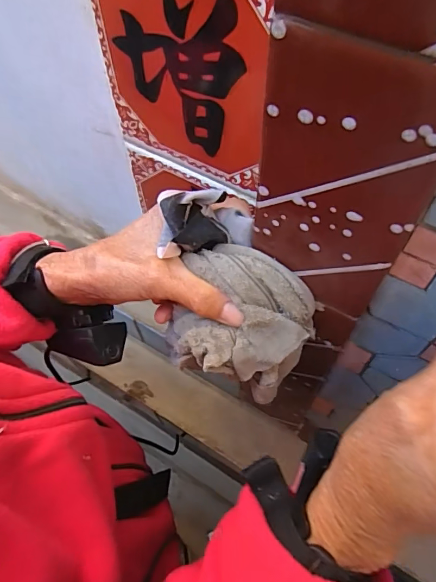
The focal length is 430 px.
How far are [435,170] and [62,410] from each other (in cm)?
26.6

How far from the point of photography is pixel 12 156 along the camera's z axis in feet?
1.734

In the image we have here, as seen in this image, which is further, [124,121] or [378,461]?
[124,121]

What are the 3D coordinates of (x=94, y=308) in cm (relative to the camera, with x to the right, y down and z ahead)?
(-9.2, 1.3, 31.7)

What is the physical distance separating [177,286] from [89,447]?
0.139 metres

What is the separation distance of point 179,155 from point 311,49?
197 millimetres

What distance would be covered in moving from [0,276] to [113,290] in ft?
0.266

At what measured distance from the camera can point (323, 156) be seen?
0.563ft

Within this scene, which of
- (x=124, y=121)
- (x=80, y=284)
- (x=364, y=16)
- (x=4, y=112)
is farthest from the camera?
(x=4, y=112)

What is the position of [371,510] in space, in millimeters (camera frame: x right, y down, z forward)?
(69, 98, 189)

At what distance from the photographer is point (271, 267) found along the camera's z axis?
9.66 inches

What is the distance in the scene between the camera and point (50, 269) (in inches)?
11.06

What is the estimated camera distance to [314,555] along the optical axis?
20.3 cm

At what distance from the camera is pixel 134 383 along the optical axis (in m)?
0.559

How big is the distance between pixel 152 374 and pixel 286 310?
1.152 ft

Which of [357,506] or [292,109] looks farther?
[357,506]

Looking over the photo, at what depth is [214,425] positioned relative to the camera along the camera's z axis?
20.77 inches

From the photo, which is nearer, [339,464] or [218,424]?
[339,464]

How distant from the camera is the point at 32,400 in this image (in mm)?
280

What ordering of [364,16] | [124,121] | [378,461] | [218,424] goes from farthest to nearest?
1. [218,424]
2. [124,121]
3. [378,461]
4. [364,16]

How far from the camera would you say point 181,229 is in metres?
0.241

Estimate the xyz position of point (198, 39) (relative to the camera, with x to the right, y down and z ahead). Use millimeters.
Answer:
(-11, -140, 239)

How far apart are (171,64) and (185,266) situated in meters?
0.125
